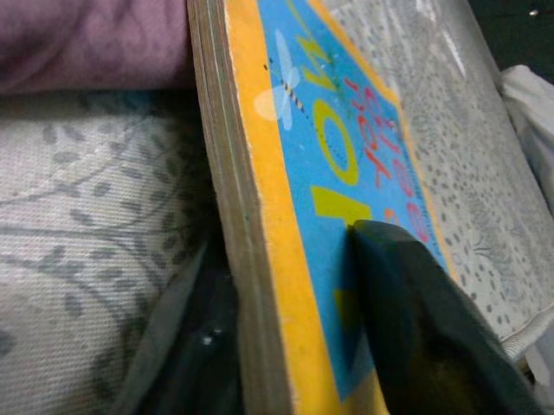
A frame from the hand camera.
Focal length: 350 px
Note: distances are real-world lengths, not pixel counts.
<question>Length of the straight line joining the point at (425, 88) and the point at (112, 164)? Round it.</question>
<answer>The distance is about 0.33 m.</answer>
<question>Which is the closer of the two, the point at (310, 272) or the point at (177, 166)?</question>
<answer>The point at (310, 272), I think.</answer>
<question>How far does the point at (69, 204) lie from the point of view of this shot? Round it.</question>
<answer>About 0.08 m.</answer>
